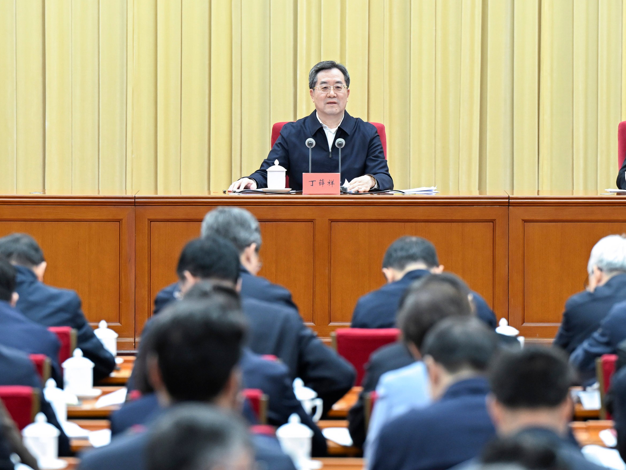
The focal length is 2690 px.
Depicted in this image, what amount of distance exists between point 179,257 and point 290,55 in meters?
7.42

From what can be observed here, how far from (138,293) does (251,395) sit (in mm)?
5559

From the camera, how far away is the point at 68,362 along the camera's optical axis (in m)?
8.60

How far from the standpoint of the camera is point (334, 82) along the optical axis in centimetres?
1352

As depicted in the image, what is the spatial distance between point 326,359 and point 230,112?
9343 millimetres

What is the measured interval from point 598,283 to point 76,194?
3.54m

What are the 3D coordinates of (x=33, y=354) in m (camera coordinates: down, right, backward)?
(0.36, -0.85, -8.21)

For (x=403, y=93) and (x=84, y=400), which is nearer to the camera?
(x=84, y=400)

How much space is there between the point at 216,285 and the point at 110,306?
4.58 meters

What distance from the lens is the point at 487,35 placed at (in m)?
17.3

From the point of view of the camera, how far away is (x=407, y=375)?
6480mm

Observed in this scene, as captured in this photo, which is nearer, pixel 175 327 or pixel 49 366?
pixel 175 327

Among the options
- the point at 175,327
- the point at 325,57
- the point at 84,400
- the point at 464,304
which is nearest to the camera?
the point at 175,327

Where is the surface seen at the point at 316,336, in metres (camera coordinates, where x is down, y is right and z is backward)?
(0.33, 0.01, -8.62)

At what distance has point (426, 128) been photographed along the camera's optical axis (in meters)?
17.3

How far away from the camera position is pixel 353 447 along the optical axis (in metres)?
7.81

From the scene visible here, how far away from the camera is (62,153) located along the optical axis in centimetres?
1732

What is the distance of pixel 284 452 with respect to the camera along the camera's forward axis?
16.8 ft

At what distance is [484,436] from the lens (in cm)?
555

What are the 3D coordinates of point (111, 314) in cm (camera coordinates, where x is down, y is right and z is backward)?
(36, -91, -1213)

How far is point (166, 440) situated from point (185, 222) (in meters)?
8.12

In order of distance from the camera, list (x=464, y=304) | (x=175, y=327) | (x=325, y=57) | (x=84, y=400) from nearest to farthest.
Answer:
(x=175, y=327) → (x=464, y=304) → (x=84, y=400) → (x=325, y=57)

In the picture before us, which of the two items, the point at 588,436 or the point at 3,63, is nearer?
the point at 588,436
